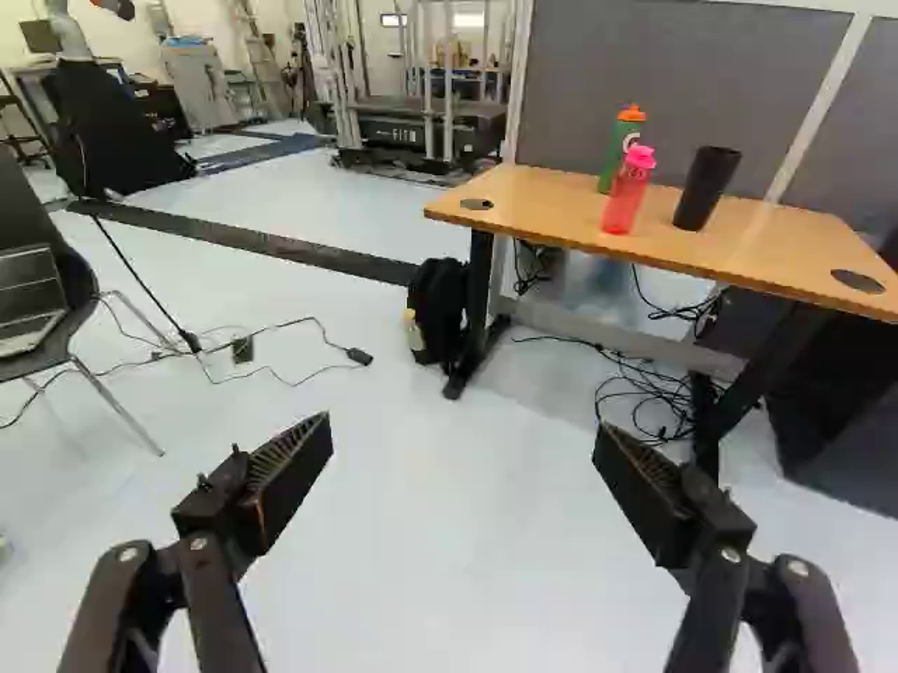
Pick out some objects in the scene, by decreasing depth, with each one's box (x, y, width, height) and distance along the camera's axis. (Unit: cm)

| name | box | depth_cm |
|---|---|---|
| metal ladder | [230, 0, 59, 121] | 547.2 |
| black backpack | [407, 258, 60, 116] | 123.8 |
| green sports bottle | [598, 104, 47, 91] | 88.6 |
| black tumbler cup | [674, 146, 68, 85] | 71.8 |
| pink water bottle | [602, 144, 55, 90] | 70.1 |

